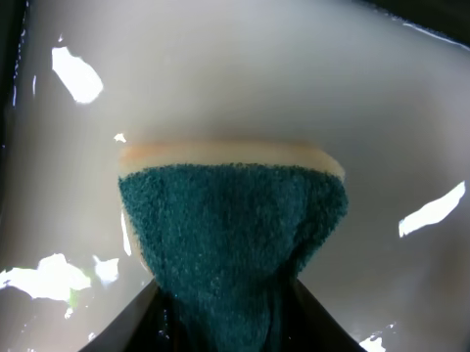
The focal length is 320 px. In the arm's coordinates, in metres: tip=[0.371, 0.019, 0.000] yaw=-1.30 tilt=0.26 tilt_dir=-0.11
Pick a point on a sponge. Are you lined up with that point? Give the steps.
Sponge: at (236, 204)
Spot straight below the gripper: (223, 288)
Error right in the image ≈ 0.003 m
Error up in the image ≈ 0.029 m
Image right, in the arm's axes = (cos(yaw), sin(yaw)) = (cos(-1.30), sin(-1.30)) = (0.267, -0.964)
Image up, in the arm's axes = (-sin(yaw), cos(yaw)) = (0.964, 0.267)
Move = error right * image right + error up * image up = 0.003 * (0.267, -0.964) + 0.029 * (0.964, 0.267) = (0.029, 0.005) m
Target = tip + move = (0.371, 0.019) + (0.029, 0.005) = (0.400, 0.024) m
Distance to move = sqrt(0.029^2 + 0.005^2) = 0.029 m
Lined up (within 0.02 m)? 0.029 >= 0.02, so no
